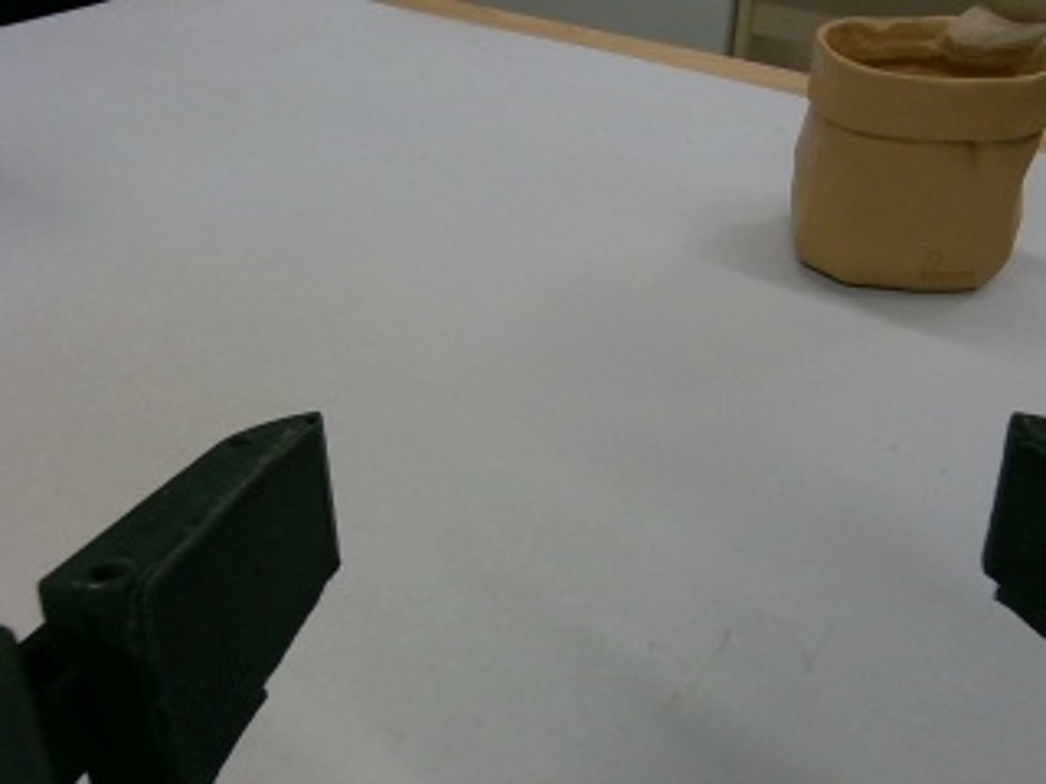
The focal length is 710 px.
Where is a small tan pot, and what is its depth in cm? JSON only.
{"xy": [920, 138], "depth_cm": 21.8}
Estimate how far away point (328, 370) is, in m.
0.227
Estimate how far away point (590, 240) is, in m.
0.284
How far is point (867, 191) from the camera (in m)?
0.234
